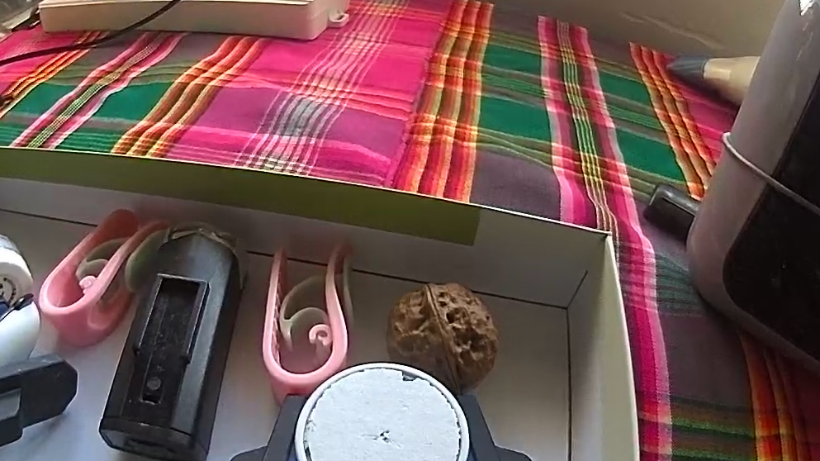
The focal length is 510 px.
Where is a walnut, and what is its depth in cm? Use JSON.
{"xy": [442, 335], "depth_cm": 12.1}
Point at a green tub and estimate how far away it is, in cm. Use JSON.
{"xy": [379, 454], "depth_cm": 9.2}
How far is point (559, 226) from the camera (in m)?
0.13
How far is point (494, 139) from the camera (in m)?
0.22
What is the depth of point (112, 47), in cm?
28.6
